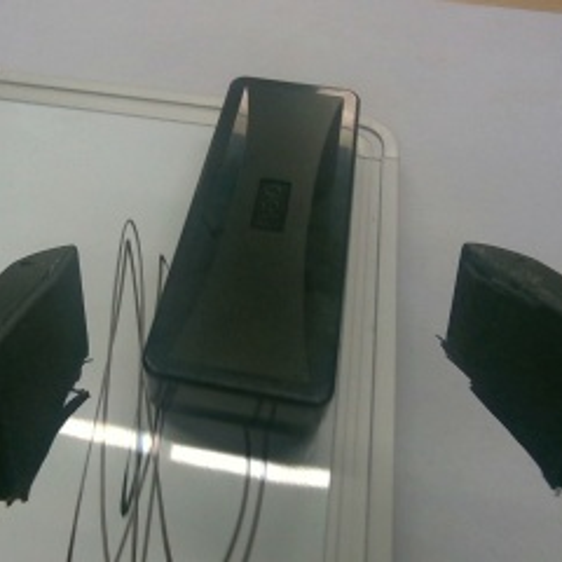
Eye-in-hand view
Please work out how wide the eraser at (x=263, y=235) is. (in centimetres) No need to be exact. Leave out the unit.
5

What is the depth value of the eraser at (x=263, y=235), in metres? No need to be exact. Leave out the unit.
0.15

